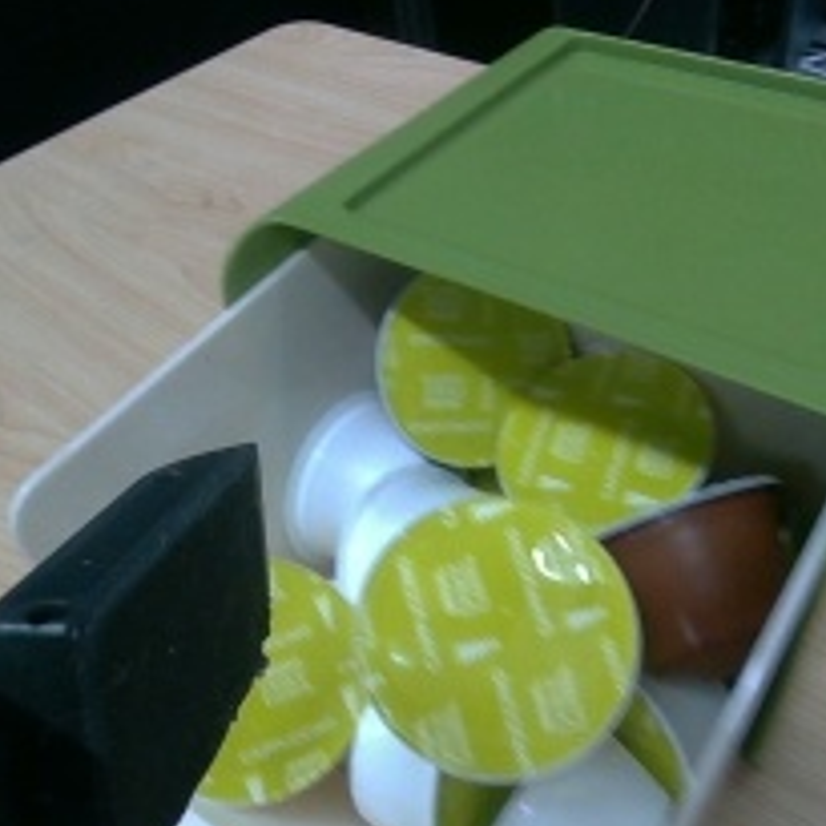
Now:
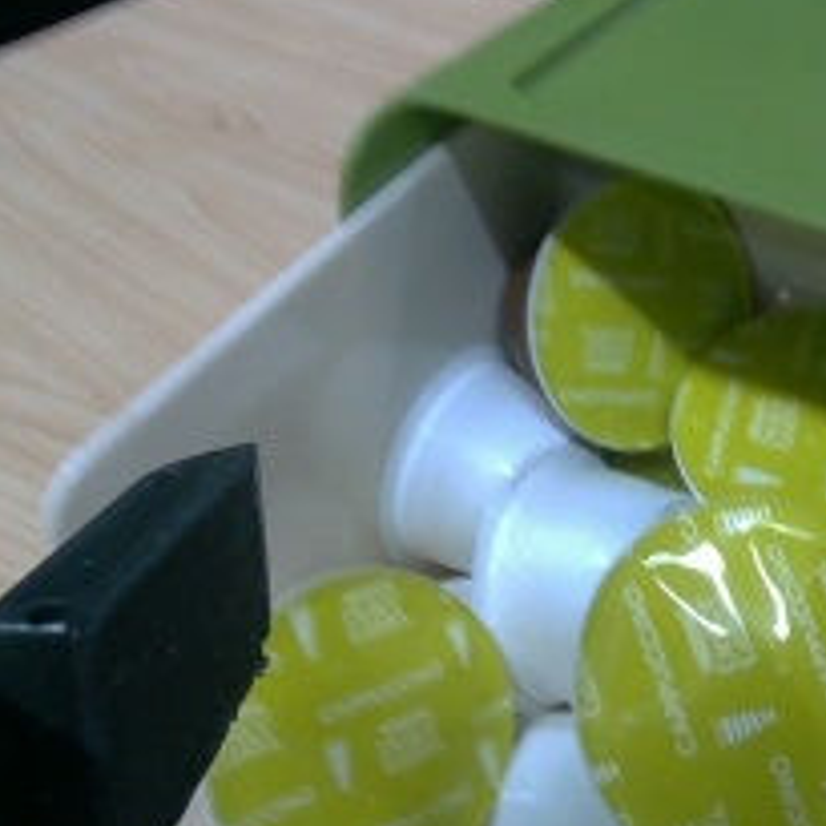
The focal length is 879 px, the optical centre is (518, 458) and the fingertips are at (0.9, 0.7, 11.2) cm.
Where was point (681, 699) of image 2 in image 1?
[431, 632]
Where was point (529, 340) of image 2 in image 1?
[380, 386]
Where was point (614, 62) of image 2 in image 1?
[429, 183]
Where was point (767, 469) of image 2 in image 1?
[562, 477]
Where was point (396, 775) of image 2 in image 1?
[274, 707]
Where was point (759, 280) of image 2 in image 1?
[573, 330]
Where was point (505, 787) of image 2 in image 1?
[363, 721]
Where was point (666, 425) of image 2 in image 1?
[494, 446]
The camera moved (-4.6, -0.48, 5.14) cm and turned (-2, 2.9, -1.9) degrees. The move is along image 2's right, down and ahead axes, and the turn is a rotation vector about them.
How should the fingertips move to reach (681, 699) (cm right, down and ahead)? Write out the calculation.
In image 1: (431, 632)
Lens distortion: small
With the camera's turn undone = (431, 632) rotated by (2, -2.9, 1.9) degrees = (381, 598)
Disparity in x = 381 - 681 = -300 px
Pixels from centre = 381 - 518 = -137 px
Depth = (focal length × move right - pixels from centre × move ahead) / disparity = (879 × (-4.6) - (-137) × 5.14) / (-300) = (-4043.4 - (-704.18)) / (-300) = -3339.22 / (-300) = 11.1 cm
Right of the camera = (x - centre x) × depth / focal length = (681 - 518) × 11.1 / 879 = 2.1 cm
Down from the camera = (y - centre y) × depth / focal length = (699 - 458) × 11.1 / 879 = 3.0 cm
Offset = (right, down, depth) - fingertips = (2.1, 3.0, 11.1) - (0.9, 0.7, 11.2) = (1.2, 2.3, -0.1) cm
Is that point where the fingertips would close? no
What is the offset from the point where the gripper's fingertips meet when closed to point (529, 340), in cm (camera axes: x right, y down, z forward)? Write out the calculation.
In image 1: (380, 386)
Lens distortion: small
With the camera's turn undone = (380, 386) rotated by (2, -2.9, 1.9) degrees = (336, 349)
Disparity in x = 336 - 529 = -193 px
Pixels from centre = 336 - 518 = -182 px
Depth = (focal length × move right - pixels from centre × move ahead) / disparity = (879 × (-4.6) - (-182) × 5.14) / (-193) = (-4043.4 - (-935.48)) / (-193) = -3107.92 / (-193) = 16.1 cm
Right of the camera = (x - centre x) × depth / focal length = (529 - 518) × 16.1 / 879 = 0.2 cm
Down from the camera = (y - centre y) × depth / focal length = (340 - 458) × 16.1 / 879 = -2.2 cm
Offset = (right, down, depth) - fingertips = (0.2, -2.2, 16.1) - (0.9, 0.7, 11.2) = (-0.7, -2.9, 4.9) cm
Is that point where the fingertips would close? no
